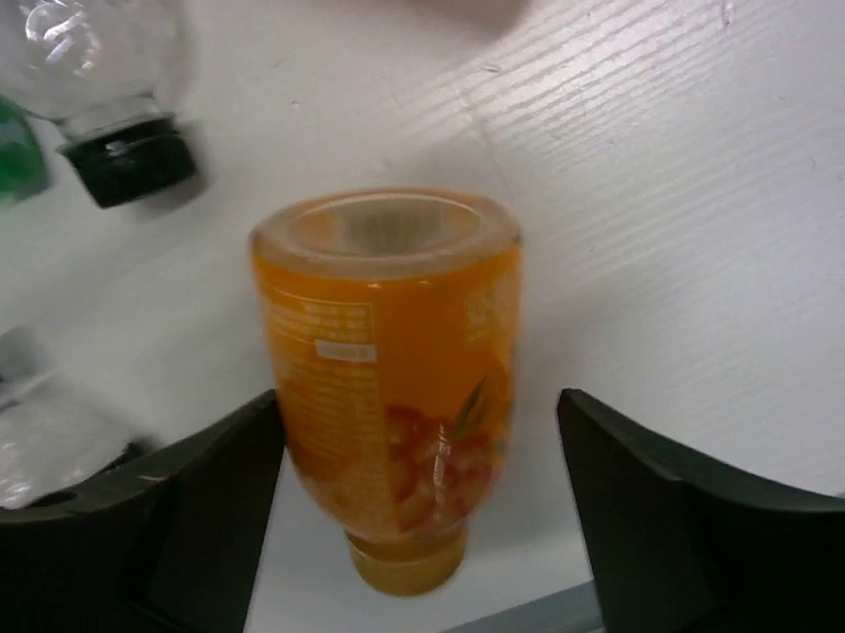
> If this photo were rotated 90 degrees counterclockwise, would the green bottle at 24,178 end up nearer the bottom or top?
Bottom
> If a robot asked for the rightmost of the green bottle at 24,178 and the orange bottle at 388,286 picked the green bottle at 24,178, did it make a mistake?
Yes
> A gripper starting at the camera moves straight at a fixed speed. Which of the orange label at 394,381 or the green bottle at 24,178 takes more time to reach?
The green bottle
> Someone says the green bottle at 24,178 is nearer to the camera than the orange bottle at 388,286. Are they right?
No
